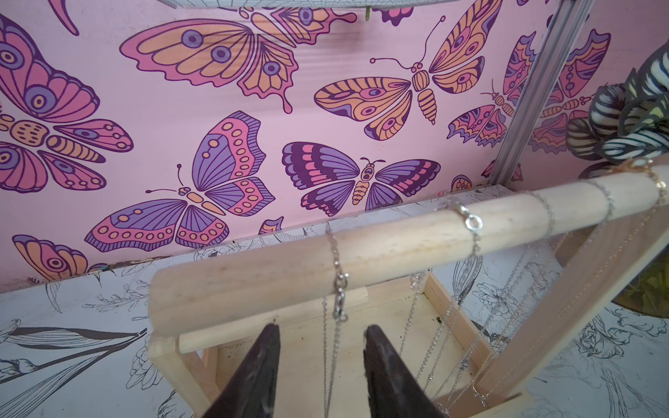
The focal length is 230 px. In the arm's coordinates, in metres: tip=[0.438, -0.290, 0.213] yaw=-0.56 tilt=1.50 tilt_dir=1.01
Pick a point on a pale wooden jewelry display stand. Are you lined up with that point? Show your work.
Pale wooden jewelry display stand: pixel (214, 299)
Spot straight below the gripper: (323, 337)
Error right in the image ≈ -0.028 m
Error up in the image ≈ -0.016 m (measured parallel to the ground, though from here the point appears above the landing spot)
Image right, in the arm's axes = (cos(yaw), sin(yaw)) = (cos(-0.56), sin(-0.56)) = (0.847, -0.531)
Image up, in the arm's axes = (-sin(yaw), cos(yaw)) = (0.531, 0.847)
Move = error right * image right + error up * image up = -0.028 * (0.847, -0.531) + (-0.016) * (0.531, 0.847) = (-0.032, 0.001) m
Goal = tip + move = (0.438, -0.290) + (-0.032, 0.001) = (0.406, -0.289) m
Length of the move = sqrt((-0.032)^2 + 0.001^2) = 0.032 m
Lined up (within 0.02 m)? 0.032 >= 0.02, so no
